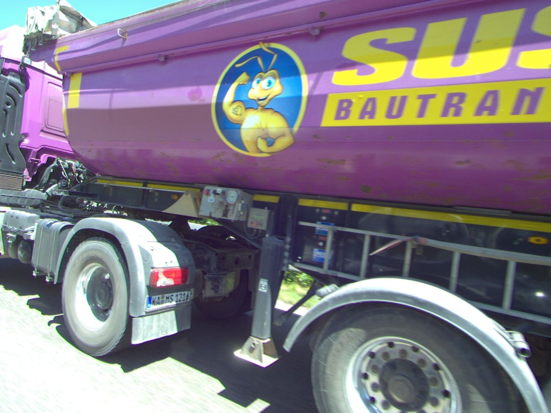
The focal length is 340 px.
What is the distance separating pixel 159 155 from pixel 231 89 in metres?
1.04

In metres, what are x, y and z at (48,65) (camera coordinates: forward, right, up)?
(4.33, -2.92, 1.74)

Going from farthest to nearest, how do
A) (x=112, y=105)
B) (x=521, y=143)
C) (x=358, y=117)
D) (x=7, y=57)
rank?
(x=7, y=57) → (x=112, y=105) → (x=358, y=117) → (x=521, y=143)

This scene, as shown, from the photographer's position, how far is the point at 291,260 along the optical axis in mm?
3504

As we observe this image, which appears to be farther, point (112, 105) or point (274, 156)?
point (112, 105)

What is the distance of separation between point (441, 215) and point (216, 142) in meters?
1.72

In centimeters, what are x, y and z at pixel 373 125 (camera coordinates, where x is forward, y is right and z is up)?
(208, 59, 47)

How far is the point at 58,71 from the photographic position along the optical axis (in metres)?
4.51

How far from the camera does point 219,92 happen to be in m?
2.63

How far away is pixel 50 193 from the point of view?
447 cm

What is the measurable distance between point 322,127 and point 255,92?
1.93 feet

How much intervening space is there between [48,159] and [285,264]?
3.48 m

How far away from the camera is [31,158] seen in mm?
4235

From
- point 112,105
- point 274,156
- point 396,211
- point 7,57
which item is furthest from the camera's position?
point 7,57

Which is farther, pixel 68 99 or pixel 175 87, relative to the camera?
pixel 68 99

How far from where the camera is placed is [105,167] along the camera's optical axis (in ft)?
16.5

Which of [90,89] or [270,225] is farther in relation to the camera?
[90,89]

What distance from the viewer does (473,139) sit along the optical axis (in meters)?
1.86

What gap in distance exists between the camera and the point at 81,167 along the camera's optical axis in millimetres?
4800

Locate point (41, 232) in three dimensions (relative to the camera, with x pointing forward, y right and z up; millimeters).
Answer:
(3951, -2783, -303)

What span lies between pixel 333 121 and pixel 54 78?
13.6 feet

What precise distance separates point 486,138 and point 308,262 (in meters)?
2.20

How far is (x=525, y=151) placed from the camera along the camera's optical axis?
1.79 m
